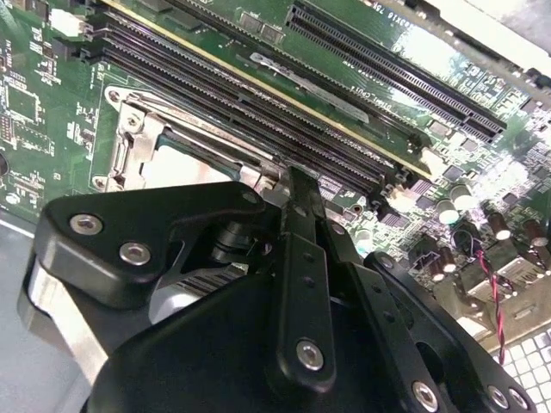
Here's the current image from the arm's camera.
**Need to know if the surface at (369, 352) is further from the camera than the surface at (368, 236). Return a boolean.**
False

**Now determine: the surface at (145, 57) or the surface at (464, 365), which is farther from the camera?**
The surface at (145, 57).

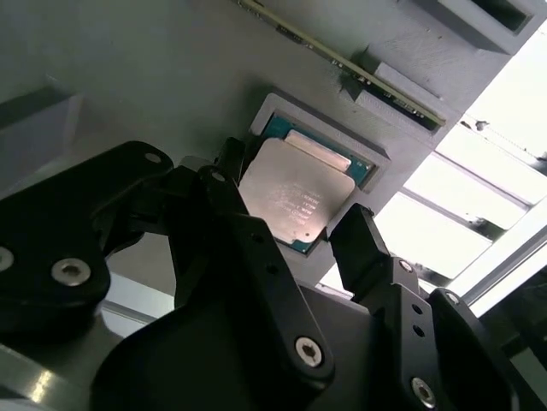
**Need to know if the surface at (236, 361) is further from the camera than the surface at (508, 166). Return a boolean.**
False

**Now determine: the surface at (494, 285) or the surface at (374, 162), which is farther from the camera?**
The surface at (494, 285).

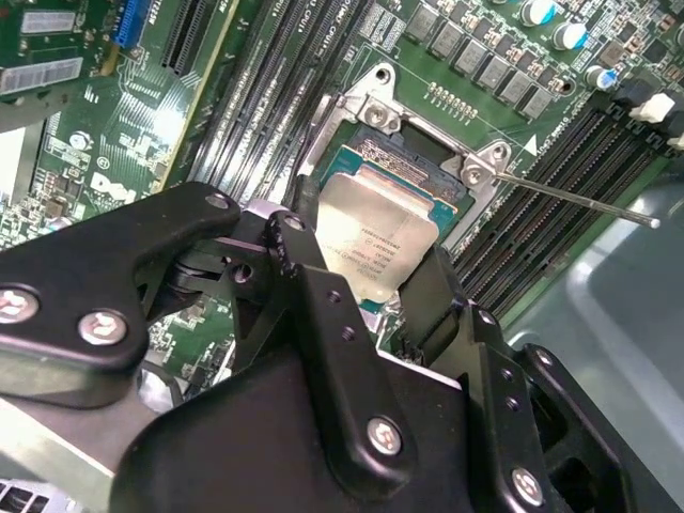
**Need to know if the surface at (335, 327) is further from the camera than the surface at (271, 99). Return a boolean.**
False

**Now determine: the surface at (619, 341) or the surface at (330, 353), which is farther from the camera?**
The surface at (619, 341).

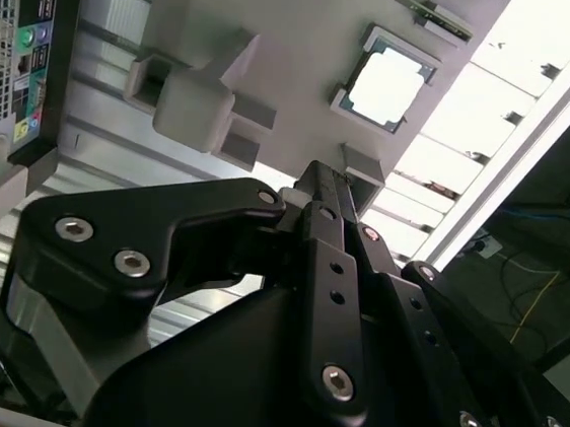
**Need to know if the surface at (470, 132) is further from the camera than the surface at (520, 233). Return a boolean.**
False

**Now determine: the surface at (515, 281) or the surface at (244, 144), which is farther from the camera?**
The surface at (515, 281).

